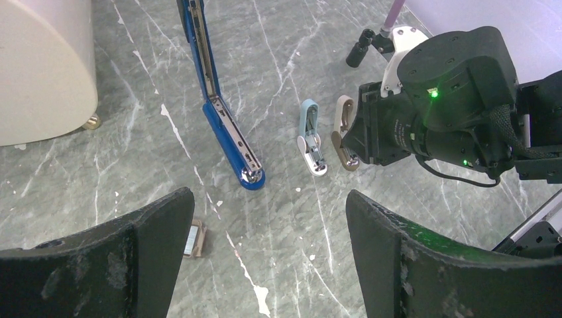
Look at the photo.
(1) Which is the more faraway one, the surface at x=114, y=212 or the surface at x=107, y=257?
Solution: surface at x=114, y=212
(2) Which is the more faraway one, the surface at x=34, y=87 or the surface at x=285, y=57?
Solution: surface at x=285, y=57
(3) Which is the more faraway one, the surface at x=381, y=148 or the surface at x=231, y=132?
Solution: surface at x=231, y=132
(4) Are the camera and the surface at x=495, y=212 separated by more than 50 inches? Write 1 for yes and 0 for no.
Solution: 0
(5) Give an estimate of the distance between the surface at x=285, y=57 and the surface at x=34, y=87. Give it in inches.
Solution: 14.5
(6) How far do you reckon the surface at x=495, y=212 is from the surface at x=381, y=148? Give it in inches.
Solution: 11.6
